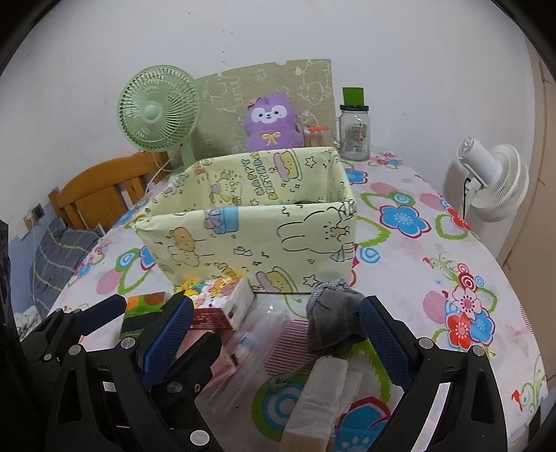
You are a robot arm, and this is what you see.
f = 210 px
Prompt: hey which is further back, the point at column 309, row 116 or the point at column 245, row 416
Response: The point at column 309, row 116

